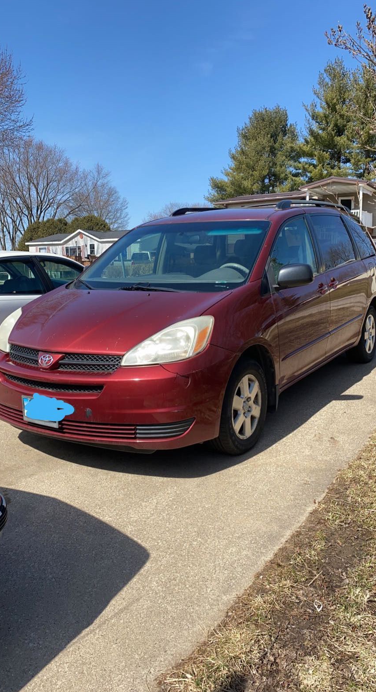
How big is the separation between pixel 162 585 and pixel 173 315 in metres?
1.61

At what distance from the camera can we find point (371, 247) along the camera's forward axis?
6.66m

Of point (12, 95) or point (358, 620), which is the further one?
point (12, 95)

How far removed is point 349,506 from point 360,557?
1.58 feet

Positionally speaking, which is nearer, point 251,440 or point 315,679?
point 315,679

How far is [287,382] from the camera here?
4243 mm

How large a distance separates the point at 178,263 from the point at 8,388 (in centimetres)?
168

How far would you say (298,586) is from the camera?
2240mm

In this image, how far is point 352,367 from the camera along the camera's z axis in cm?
624

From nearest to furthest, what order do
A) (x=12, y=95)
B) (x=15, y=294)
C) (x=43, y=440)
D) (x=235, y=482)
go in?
(x=235, y=482) → (x=43, y=440) → (x=15, y=294) → (x=12, y=95)

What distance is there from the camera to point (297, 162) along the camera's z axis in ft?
129

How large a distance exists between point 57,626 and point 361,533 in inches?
58.9

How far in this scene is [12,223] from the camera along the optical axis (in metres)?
60.9

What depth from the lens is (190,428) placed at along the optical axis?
3.21 m

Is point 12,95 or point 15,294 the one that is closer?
point 15,294

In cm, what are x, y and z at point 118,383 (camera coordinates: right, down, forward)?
(-41, 22, 310)

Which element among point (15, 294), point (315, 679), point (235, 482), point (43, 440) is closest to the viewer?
point (315, 679)

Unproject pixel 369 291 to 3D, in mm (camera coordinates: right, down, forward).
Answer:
(2073, -618, 6099)

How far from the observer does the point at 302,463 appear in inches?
140

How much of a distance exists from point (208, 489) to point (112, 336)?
1.10 meters

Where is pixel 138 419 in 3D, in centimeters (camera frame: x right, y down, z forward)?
(-29, 43, 313)

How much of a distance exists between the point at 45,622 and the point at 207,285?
2.37 m

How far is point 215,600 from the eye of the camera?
7.32 feet
